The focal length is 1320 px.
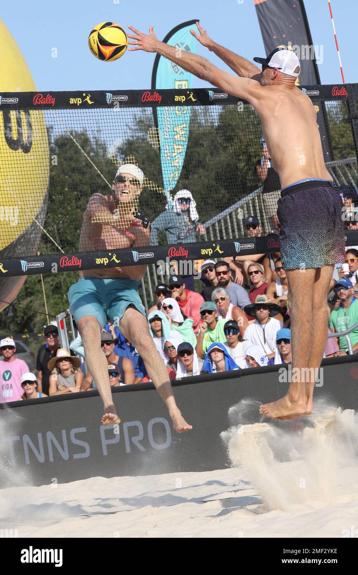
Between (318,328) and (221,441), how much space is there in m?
5.57

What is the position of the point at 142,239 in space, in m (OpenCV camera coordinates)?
(-0.34, -0.45, 12.26)

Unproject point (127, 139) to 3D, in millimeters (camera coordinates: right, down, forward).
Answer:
(-496, -1425, 12711)

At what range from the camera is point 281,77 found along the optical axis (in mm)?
10406

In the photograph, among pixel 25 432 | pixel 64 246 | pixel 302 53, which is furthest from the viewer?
pixel 302 53

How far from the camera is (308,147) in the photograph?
10055mm

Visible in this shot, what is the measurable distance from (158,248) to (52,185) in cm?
206

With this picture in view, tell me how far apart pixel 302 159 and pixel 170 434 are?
6.26 metres

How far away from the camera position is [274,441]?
47.3 feet

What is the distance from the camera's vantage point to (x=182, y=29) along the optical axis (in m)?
23.8

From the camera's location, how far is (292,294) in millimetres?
10047

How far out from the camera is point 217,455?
15609mm

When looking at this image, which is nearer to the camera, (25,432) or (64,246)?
(64,246)

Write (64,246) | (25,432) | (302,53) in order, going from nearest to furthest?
(64,246) → (25,432) → (302,53)

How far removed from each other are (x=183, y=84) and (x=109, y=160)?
32.8ft

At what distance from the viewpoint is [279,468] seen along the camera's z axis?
1153cm

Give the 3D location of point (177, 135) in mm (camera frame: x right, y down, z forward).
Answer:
(-18, -1498, 12961)

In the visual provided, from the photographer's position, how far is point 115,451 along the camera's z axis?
51.7ft

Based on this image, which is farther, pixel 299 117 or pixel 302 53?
pixel 302 53

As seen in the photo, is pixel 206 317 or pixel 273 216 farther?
pixel 206 317

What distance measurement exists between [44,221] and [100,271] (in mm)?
2230

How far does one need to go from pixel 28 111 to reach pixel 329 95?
3043 millimetres

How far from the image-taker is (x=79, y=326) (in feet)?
38.1
